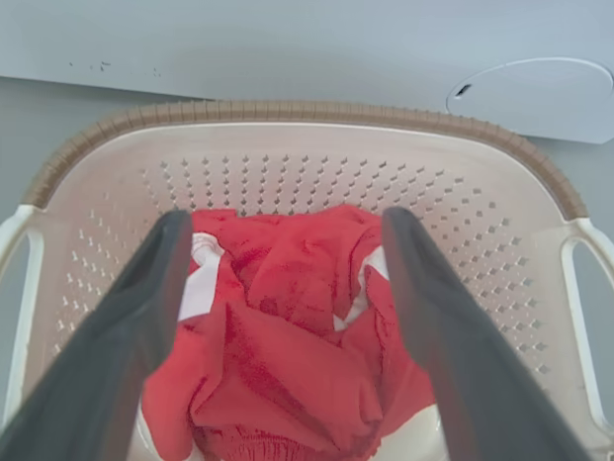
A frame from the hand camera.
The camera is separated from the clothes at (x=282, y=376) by 26 cm.
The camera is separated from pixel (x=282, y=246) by 33 cm.
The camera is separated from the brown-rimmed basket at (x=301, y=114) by 27 cm.
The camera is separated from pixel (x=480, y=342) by 7 cm.
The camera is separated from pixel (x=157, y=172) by 30 cm.
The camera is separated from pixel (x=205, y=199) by 34 cm.
